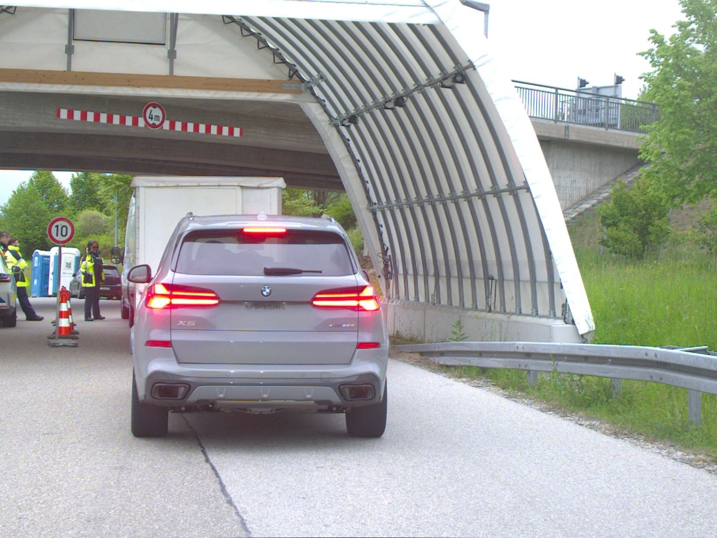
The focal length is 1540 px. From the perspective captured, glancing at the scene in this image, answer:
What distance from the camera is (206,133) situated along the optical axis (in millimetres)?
43137

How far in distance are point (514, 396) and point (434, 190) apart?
33.2ft

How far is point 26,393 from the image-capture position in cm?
1537

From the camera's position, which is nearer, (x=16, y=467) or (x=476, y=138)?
(x=16, y=467)

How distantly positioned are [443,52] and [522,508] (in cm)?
1346

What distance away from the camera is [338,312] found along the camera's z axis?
11191 millimetres

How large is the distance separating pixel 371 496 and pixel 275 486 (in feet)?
2.25

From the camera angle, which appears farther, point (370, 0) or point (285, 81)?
point (285, 81)

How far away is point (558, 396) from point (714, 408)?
301cm

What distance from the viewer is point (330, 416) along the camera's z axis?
38.8ft

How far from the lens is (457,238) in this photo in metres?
25.5

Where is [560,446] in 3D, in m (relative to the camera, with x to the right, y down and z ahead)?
(1.56, 1.36, 11.90)

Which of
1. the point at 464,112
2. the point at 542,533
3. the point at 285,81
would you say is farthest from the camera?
the point at 285,81

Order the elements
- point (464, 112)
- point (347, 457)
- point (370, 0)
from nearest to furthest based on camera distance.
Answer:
point (347, 457)
point (370, 0)
point (464, 112)

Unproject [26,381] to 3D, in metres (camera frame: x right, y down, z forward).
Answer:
(-3.65, 1.23, 16.81)

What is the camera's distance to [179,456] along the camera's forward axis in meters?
11.0

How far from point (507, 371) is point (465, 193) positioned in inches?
237

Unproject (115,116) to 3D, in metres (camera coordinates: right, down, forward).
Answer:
(-6.53, -4.08, 41.19)

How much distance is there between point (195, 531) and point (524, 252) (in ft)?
47.8

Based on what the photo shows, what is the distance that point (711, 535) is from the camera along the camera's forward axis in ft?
27.5

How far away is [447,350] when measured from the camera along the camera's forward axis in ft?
69.0

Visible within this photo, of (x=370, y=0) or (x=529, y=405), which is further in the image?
(x=370, y=0)

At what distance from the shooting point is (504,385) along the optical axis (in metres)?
17.4
